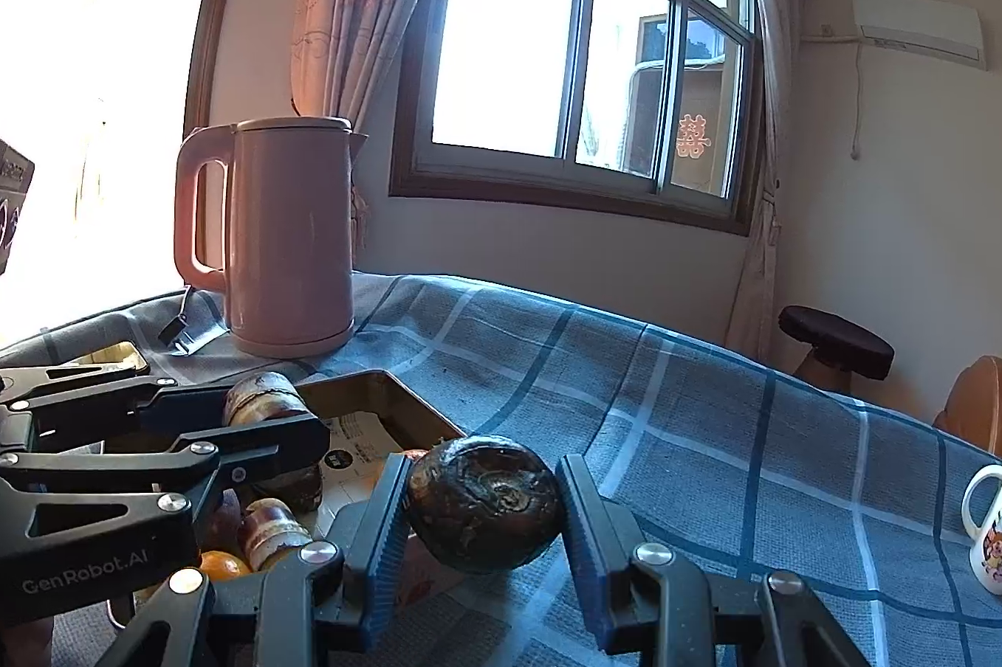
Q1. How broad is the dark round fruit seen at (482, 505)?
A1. About 3.7 cm

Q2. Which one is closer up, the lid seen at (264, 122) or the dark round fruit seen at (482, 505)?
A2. The dark round fruit

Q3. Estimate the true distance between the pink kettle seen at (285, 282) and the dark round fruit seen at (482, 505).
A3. About 36.6 cm

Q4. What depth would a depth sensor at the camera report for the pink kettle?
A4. About 39.8 cm

